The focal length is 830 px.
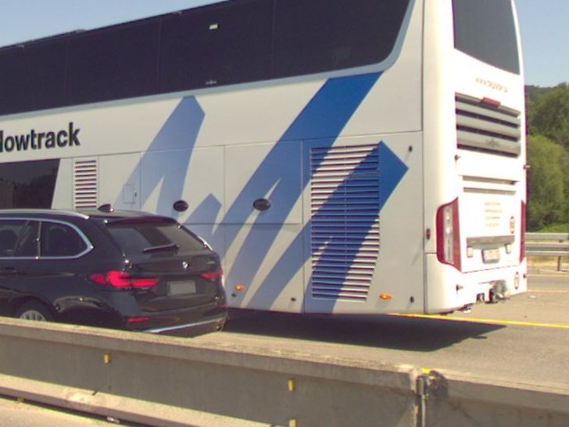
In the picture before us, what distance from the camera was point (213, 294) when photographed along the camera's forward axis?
7338 mm

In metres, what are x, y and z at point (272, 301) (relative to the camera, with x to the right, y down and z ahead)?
(-0.16, 0.96, 9.46)

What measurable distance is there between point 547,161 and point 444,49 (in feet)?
8.21

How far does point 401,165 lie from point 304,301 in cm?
181

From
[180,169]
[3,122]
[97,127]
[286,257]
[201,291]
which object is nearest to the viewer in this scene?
[201,291]

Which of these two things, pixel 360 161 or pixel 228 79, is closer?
pixel 360 161

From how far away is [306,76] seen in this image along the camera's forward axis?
9.11 metres

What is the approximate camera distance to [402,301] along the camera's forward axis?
8.70 metres

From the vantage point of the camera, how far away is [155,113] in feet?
34.0

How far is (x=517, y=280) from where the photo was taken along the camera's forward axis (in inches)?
368

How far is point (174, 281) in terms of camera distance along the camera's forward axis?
6.95m

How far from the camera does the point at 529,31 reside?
1001 centimetres

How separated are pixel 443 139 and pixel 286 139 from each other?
178 centimetres

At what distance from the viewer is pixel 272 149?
947cm

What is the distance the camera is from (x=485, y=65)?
8619 mm

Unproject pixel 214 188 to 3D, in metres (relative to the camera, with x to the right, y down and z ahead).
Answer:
(-0.84, -0.30, 9.89)

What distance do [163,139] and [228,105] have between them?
1.05 m

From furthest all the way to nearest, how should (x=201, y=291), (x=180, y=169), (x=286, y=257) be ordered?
(x=180, y=169) > (x=286, y=257) > (x=201, y=291)

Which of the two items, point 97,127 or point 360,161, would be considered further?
point 97,127

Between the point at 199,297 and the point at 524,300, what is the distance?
12.8 feet

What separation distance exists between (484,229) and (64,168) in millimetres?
5632

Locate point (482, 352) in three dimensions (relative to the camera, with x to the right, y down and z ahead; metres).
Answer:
(1.90, 1.34, 8.68)
